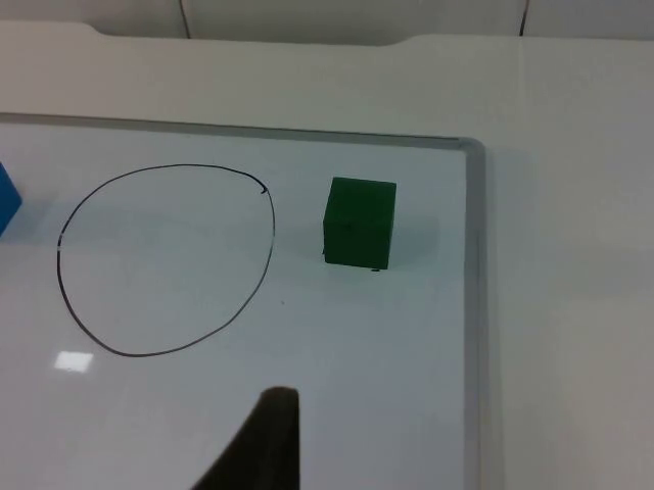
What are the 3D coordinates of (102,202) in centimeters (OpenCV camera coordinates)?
(-19.4, -5.2, 54.6)

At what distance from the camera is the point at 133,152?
0.590m

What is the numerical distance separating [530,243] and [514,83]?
0.733 ft

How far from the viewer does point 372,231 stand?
44.6 centimetres

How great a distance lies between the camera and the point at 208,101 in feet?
2.115

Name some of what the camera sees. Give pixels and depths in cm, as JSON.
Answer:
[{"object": "green cube", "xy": [360, 224], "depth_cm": 44.5}]

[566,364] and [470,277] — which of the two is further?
[470,277]

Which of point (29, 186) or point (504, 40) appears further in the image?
point (504, 40)

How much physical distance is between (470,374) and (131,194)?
328 millimetres

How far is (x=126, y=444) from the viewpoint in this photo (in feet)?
1.300

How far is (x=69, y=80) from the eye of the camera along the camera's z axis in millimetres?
683

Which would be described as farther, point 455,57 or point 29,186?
point 455,57

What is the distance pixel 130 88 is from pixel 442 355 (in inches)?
17.73

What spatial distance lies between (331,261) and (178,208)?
0.489 ft

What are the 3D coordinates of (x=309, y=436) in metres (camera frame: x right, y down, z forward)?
(-0.011, 0.110, 0.393)

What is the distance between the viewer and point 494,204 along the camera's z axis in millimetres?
525

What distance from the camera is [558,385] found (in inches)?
16.21

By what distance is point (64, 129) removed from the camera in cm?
61.9
